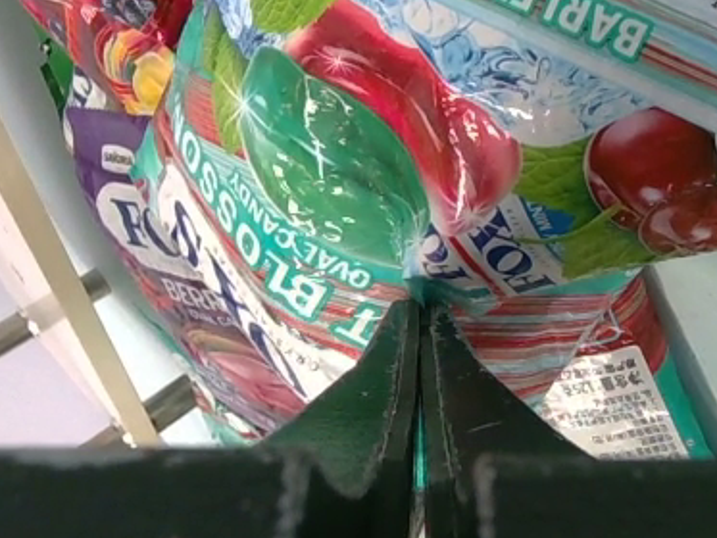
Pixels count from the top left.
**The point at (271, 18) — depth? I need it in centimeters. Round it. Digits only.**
13

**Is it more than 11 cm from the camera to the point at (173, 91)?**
Yes.

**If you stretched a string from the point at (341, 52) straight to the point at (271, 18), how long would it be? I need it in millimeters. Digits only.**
17

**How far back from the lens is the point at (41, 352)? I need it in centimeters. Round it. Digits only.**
91

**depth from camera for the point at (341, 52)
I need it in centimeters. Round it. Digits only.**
12

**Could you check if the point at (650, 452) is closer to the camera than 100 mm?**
No.

